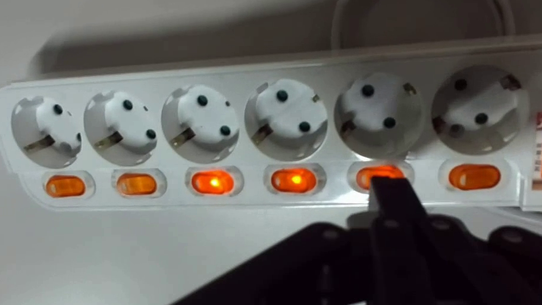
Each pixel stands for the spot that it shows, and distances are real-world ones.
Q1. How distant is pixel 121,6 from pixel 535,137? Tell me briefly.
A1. Around 216 mm, point to point.

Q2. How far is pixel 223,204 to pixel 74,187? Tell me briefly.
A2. Somewhere around 84 mm.

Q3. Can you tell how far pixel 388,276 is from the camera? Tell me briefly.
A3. 93 mm from the camera.

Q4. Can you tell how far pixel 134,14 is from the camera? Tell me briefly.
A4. Looks like 246 mm.

